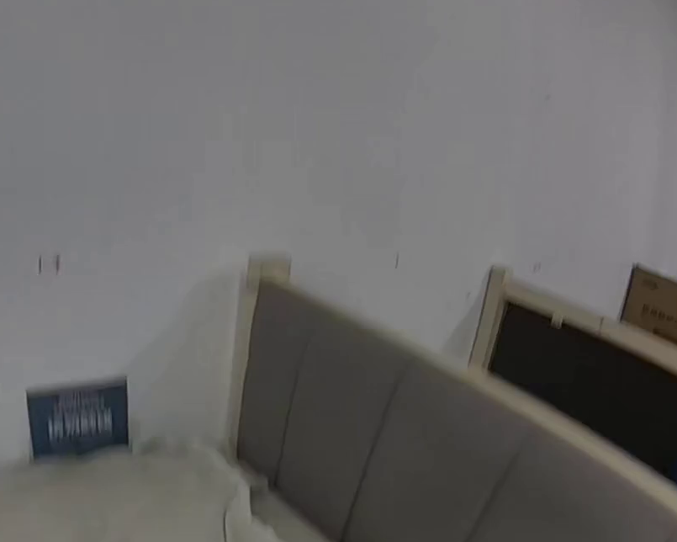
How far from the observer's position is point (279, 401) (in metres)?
0.66

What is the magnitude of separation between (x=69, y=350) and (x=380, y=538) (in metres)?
0.54

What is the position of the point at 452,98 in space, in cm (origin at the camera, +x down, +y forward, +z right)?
(-41.0, 111.2, 28.5)

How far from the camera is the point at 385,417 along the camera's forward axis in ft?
1.64

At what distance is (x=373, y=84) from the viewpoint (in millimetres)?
953

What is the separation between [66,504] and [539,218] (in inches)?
58.76

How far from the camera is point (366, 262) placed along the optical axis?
1037 mm

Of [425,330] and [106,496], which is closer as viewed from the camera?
[106,496]

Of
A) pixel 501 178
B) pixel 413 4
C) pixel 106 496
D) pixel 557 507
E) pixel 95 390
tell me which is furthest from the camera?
pixel 501 178

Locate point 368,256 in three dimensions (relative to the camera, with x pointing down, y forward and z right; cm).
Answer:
(-3.2, 103.9, 6.5)

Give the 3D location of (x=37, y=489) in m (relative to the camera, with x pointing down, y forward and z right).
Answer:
(0.310, 0.540, -0.427)

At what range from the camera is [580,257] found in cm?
179.4

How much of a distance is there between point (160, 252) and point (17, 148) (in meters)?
0.28

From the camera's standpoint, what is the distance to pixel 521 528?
358mm

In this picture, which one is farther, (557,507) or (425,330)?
(425,330)

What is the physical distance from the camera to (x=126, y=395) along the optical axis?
741mm

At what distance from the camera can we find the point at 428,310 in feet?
4.01

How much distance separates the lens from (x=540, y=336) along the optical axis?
130.2 cm

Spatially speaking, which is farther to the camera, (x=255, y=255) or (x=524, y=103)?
(x=524, y=103)

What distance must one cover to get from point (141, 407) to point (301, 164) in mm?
529

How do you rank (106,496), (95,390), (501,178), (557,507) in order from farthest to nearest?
(501,178) > (95,390) > (106,496) > (557,507)

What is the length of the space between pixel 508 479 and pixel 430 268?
82.7cm

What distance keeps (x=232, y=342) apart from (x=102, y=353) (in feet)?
0.81
